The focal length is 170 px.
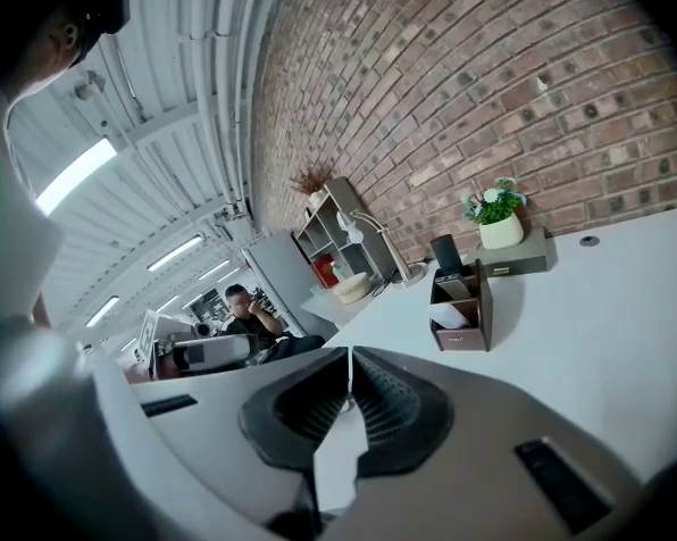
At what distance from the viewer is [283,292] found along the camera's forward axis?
186.7 cm

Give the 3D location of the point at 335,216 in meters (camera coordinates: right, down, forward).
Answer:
(-0.020, -0.350, 1.087)

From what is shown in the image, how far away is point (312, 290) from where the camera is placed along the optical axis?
1.498 meters

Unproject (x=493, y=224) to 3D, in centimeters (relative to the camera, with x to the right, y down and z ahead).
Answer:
(42.6, -12.5, 36.2)

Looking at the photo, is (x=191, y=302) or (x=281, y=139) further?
(x=191, y=302)

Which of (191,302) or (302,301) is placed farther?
(191,302)

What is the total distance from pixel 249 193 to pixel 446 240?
3426 millimetres

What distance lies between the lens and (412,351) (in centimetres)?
36.3

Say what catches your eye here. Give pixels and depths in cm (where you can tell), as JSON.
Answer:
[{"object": "smooth white table", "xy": [629, 329]}, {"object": "boxy dark-brown container", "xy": [466, 310], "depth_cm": 28.1}]

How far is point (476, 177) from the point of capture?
0.405 m

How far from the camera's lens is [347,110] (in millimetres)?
594

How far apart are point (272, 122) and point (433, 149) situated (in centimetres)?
128.9

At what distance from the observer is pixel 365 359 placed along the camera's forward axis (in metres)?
0.093

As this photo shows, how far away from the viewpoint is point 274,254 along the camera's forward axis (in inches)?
74.30

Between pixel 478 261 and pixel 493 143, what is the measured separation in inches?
14.71

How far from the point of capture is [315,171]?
102.9 cm

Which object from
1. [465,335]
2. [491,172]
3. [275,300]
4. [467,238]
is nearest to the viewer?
[465,335]

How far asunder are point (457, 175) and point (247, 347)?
0.687 m
